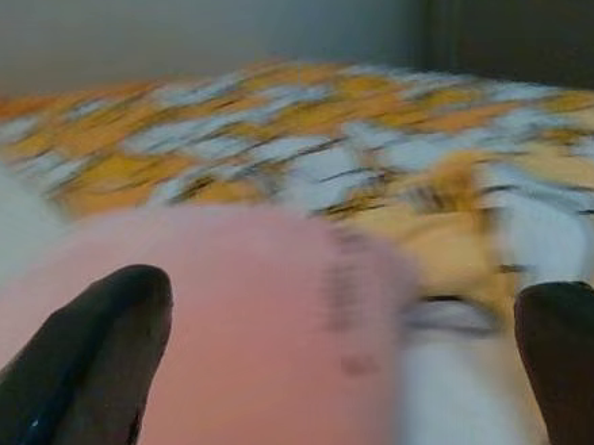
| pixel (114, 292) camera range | 0.088m |
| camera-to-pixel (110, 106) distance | 1.083m |
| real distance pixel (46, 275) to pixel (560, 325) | 0.256m |
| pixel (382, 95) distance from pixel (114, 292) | 0.936m |
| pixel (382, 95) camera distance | 0.976m |
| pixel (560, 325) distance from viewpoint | 0.087m |
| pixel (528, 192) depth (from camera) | 0.421m |
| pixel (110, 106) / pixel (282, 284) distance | 0.931m |
